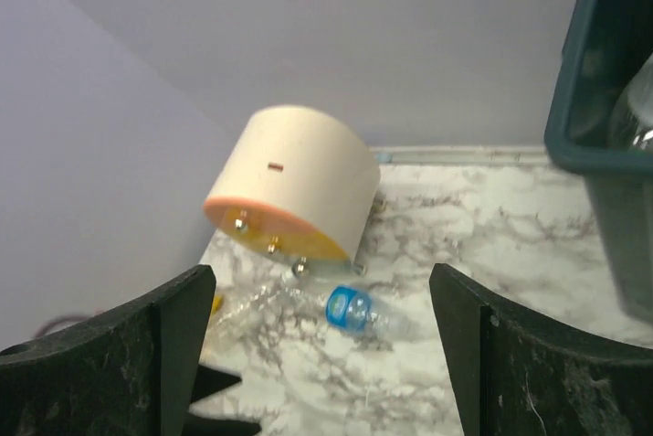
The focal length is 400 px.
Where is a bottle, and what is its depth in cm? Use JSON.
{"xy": [360, 314], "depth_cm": 57.3}
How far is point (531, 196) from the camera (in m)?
0.576
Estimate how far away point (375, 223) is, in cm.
70.9
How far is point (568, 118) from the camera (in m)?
0.222
